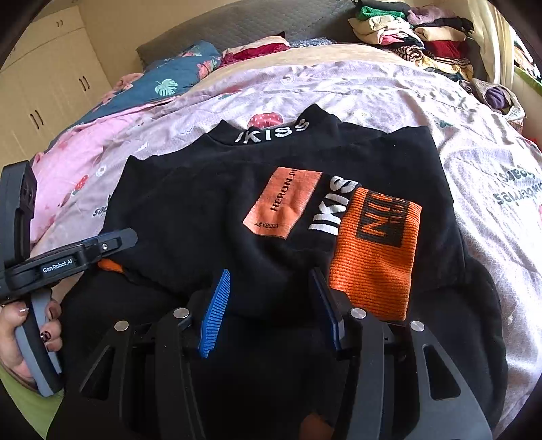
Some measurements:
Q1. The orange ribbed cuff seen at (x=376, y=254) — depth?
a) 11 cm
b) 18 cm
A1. a

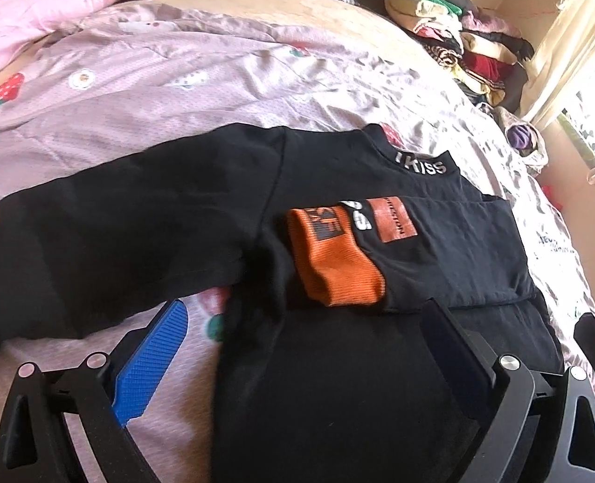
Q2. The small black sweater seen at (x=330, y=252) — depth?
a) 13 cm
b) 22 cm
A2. b

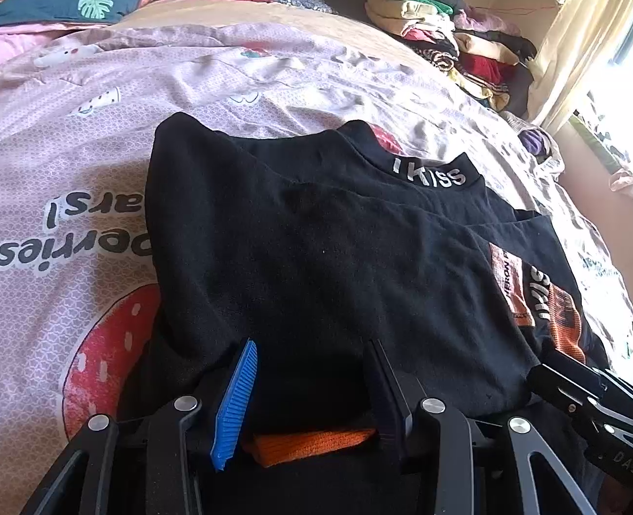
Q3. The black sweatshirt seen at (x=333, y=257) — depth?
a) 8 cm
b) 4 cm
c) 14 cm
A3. c

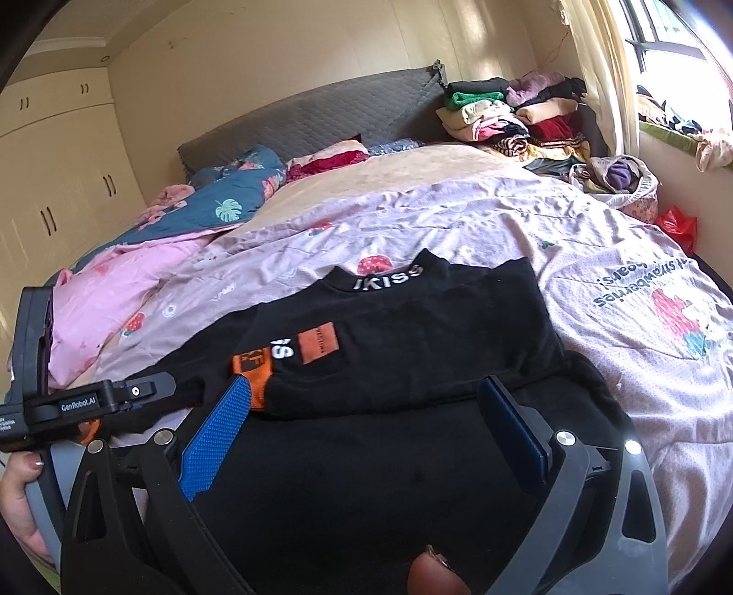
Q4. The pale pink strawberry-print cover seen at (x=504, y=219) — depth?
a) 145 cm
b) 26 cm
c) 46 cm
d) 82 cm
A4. c

